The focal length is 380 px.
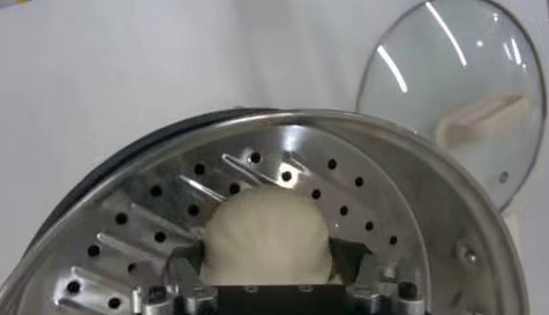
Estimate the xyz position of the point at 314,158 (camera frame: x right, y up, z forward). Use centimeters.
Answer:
(2.5, -0.1, 25.0)

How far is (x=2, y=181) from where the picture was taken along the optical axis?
0.313 meters

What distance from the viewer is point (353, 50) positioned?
16.78 inches

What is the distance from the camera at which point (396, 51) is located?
445mm

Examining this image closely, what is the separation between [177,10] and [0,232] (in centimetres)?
25.4

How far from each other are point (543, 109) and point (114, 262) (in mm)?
577

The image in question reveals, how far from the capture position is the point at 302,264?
0.738 ft

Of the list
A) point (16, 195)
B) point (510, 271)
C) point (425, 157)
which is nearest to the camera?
point (425, 157)

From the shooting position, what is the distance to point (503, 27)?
50.0 centimetres

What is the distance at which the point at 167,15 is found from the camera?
1.152ft

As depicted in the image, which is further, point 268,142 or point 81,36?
point 81,36

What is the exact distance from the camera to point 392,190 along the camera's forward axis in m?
0.274

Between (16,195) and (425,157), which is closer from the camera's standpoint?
(425,157)

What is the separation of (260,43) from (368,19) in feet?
0.434

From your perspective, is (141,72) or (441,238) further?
(141,72)

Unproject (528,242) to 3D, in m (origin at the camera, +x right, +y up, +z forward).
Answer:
(0.357, -0.120, 0.551)

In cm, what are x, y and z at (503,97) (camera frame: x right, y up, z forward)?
(26.0, 6.8, 44.7)

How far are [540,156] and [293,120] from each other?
52.0 cm

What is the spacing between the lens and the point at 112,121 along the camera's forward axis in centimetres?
34.2

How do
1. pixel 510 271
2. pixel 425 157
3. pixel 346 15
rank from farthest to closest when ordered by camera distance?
pixel 346 15, pixel 510 271, pixel 425 157

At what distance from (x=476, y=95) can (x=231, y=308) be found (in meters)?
0.461

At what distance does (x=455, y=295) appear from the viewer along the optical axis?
27.0cm

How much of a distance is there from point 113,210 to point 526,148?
53.7 centimetres
